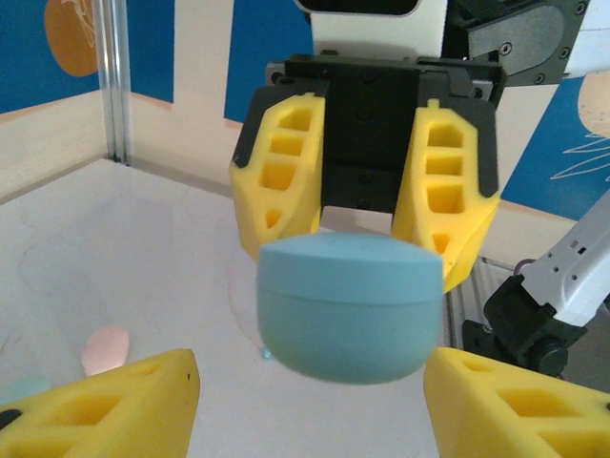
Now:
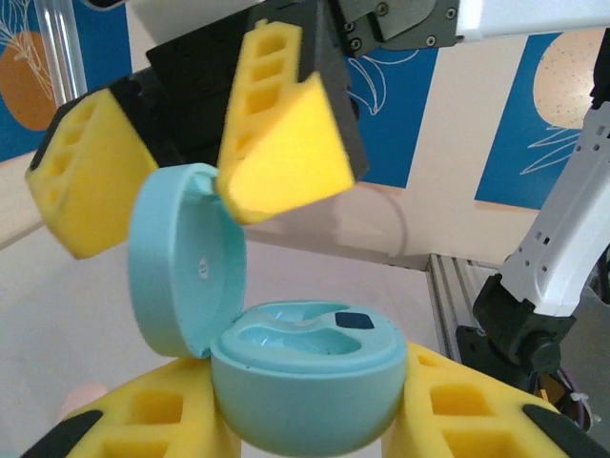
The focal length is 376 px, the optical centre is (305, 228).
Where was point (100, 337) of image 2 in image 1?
[123, 284]
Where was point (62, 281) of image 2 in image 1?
[89, 226]
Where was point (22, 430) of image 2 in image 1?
[50, 358]
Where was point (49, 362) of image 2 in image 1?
[74, 300]
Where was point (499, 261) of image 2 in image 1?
[513, 263]
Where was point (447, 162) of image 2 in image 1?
hidden
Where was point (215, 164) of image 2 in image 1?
hidden
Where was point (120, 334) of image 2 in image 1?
[141, 284]
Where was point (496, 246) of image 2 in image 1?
[512, 247]
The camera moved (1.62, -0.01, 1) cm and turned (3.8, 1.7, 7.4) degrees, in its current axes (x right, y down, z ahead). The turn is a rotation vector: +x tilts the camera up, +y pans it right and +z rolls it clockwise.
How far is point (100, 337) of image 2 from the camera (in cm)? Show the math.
Match in image 1: (123, 284)
Lens distortion: small
With the camera's turn undone = (123, 284) rotated by (-3.8, -1.7, -7.4) degrees = (117, 335)
Disparity in x = 117 - 100 = 17 px
Pixels from centre = 117 - 305 = -188 px
Depth = (focal length × move right - pixels from centre × move ahead) / disparity = (376 × 1.62 - (-188) × 1) / 17 = (609.12 - (-188)) / 17 = 797.12 / 17 = 46.9 cm
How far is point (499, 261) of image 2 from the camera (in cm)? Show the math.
Match in image 1: (513, 263)
Lens distortion: small
With the camera's turn undone = (513, 263) rotated by (-3.8, -1.7, -7.4) degrees = (504, 261)
Disparity in x = 504 - 499 = 5 px, too small to triangulate
Estimated depth ≈ 72.7 cm
